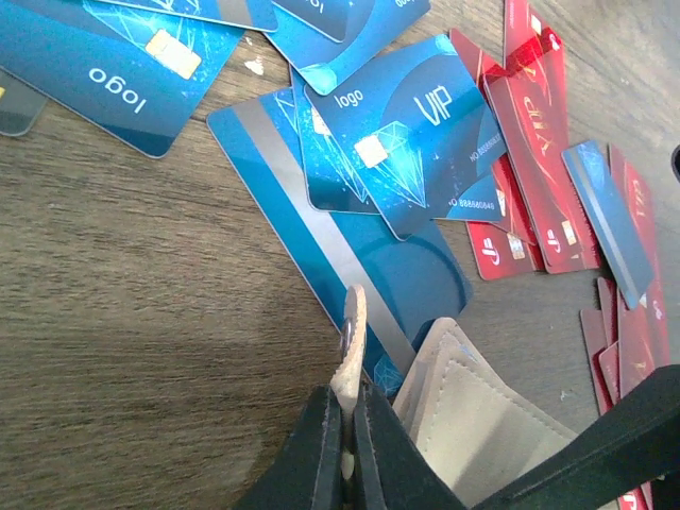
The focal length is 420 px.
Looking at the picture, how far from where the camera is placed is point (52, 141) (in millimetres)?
80

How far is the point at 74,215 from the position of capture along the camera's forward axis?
0.079m

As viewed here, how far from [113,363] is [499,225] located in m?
0.136

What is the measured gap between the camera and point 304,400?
97 mm

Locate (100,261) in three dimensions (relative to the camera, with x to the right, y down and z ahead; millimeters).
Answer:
(-47, 1, 80)

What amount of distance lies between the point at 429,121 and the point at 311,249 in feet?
0.236

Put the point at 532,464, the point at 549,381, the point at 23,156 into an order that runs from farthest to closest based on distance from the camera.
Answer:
the point at 549,381 → the point at 532,464 → the point at 23,156

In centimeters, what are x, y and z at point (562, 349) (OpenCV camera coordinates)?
(8.8, 3.6, 16.6)

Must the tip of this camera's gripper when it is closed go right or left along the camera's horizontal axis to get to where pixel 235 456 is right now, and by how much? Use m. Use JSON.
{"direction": "left", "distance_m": 0.023}

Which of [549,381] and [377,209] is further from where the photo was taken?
[549,381]

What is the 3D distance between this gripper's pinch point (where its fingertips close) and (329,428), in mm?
26

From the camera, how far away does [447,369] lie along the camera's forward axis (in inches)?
4.08

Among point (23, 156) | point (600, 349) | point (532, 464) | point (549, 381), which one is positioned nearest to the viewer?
point (23, 156)

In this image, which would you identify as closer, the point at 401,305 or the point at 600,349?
the point at 401,305

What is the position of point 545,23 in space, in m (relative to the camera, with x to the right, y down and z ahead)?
(0.119, -0.139, 0.243)

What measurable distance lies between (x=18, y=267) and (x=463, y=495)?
105 mm

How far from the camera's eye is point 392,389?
11.2cm

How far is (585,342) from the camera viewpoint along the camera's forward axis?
178 millimetres

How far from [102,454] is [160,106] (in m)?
0.072

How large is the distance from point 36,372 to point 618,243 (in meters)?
0.246

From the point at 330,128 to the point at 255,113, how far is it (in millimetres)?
23

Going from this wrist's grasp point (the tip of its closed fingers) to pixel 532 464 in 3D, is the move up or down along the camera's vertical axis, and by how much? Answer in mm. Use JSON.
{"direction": "down", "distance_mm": 21}

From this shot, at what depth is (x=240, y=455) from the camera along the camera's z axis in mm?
86

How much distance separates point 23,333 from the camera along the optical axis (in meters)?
0.070

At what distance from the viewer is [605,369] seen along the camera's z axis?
0.585ft

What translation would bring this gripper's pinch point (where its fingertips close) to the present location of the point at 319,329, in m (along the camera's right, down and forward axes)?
(-0.007, -0.017, 0.009)
